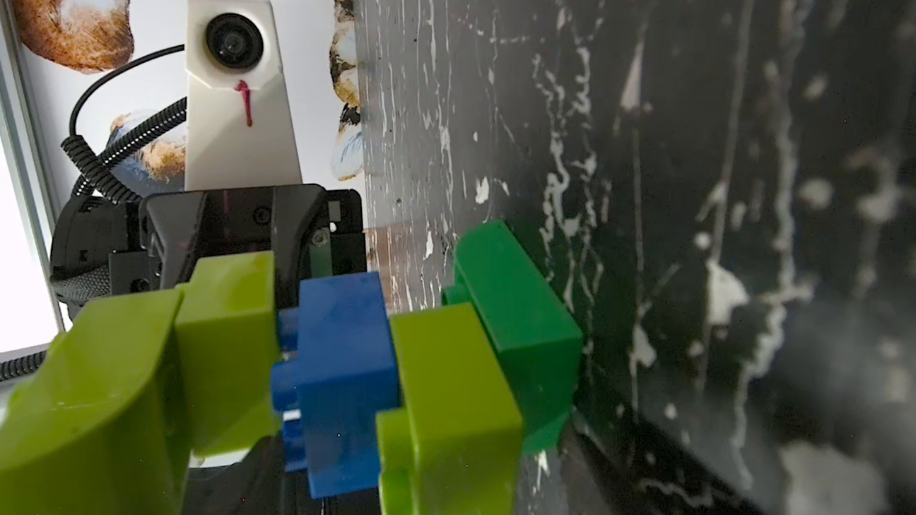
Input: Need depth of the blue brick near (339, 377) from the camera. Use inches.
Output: 3.3 inches.
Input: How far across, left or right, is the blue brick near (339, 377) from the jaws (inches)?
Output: Left: 0.6 inches.
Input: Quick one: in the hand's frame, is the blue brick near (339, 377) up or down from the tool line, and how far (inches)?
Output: Up: 0.9 inches.
